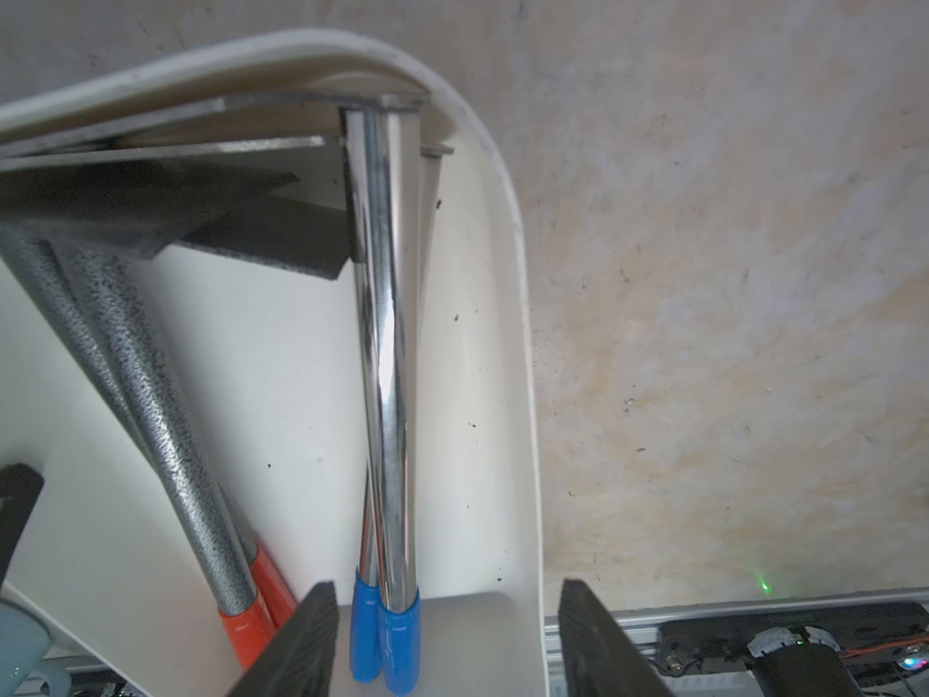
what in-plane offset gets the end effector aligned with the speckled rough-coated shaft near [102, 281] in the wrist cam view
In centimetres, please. 13.4 to the left / 4.3 up
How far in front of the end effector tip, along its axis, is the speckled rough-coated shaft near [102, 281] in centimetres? 8.4
